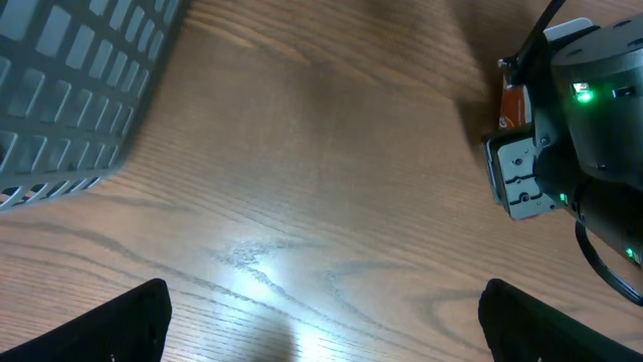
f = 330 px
- For the log: distance between pixel (236,333) and pixel (460,270), in mm?
= 255
- camera to pixel (383,105) distance pls
Use mm.
= 353
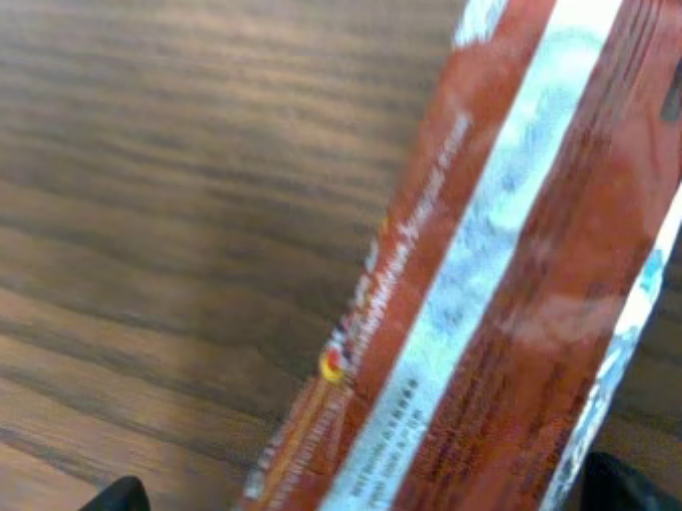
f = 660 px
- For the log: distance between pixel (491,180) and pixel (176,137), in mm?
= 74
- camera to pixel (172,260) distance pls
Use mm.
= 129
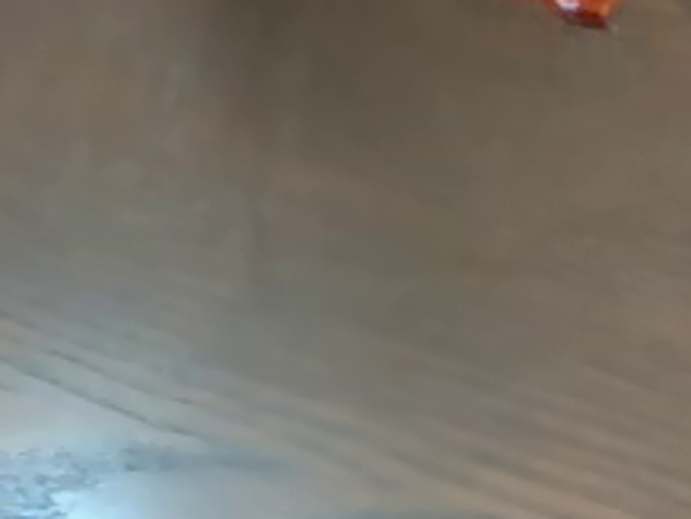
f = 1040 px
- For the log: distance between pixel (62,249) and pixel (30,7), in mm?
= 81
- camera to pixel (469,456) distance pls
Use mm.
= 361
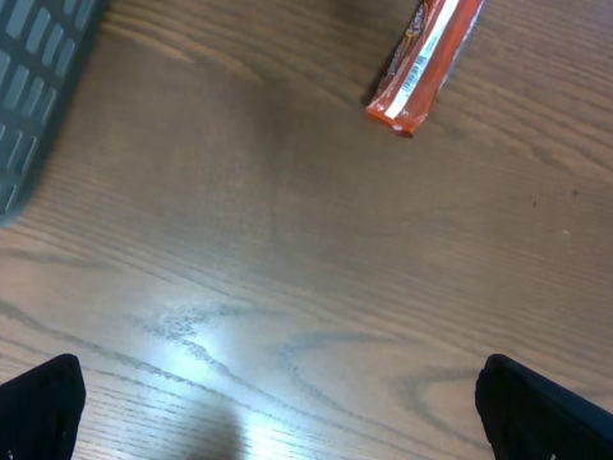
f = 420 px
- For the log: distance between pixel (451,192) and pixel (226,219), in mm?
= 195
- camera to pixel (580,375) distance pls
Use mm.
= 388
